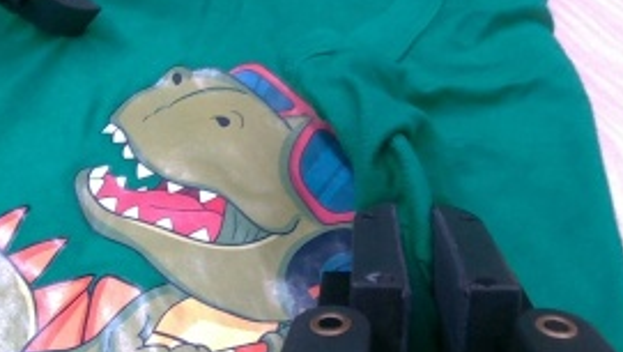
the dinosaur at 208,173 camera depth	17 centimetres.
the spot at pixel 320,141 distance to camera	17 centimetres.
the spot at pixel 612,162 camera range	17 centimetres.
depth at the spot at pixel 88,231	16 centimetres.
